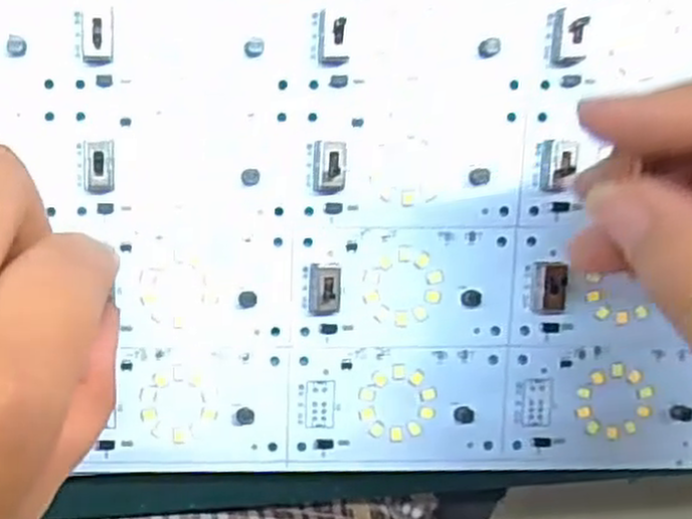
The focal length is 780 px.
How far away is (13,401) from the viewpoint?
0.113m

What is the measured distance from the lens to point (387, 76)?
21.8 centimetres

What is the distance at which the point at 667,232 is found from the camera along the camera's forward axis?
17.8 centimetres

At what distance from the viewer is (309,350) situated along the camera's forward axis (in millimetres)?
217

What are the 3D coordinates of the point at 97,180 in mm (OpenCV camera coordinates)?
(-63, -21, 194)

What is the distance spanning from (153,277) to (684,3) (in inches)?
5.95

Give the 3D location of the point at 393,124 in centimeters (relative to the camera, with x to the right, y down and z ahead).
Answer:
(1.0, -3.4, 21.9)

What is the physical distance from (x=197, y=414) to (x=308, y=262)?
5.1 centimetres

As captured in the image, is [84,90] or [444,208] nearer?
[84,90]

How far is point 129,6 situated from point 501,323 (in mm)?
129

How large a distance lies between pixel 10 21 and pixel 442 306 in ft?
0.443

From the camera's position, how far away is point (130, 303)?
7.96 inches

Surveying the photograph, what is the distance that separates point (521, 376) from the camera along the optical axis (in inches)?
9.15

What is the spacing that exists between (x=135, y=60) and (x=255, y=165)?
0.134ft

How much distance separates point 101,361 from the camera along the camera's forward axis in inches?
7.00

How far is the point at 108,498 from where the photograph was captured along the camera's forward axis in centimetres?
25.6

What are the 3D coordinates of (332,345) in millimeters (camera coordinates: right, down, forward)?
(-5, 24, 218)

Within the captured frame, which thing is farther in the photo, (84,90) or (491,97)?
(491,97)

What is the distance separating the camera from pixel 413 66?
0.220m

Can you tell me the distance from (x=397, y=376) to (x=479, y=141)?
65mm
